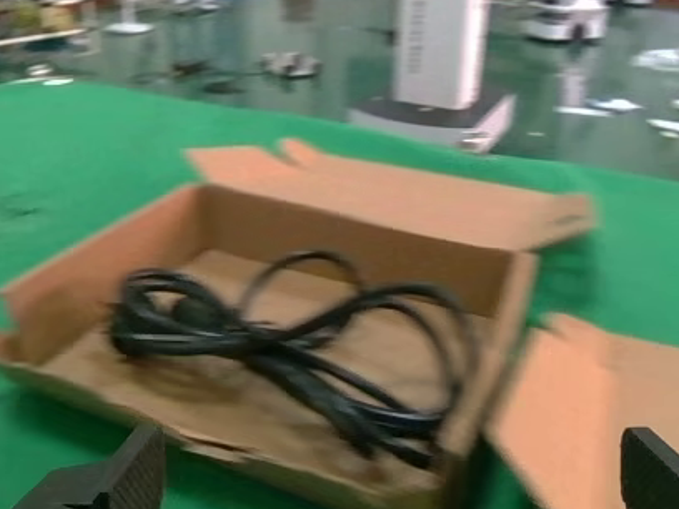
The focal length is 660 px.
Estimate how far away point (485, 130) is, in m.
2.520
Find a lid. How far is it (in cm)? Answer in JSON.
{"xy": [433, 205], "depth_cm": 55.6}
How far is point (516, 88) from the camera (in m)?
3.943
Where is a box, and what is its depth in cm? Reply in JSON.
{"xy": [463, 235], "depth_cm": 45.2}
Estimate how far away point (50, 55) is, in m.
4.517
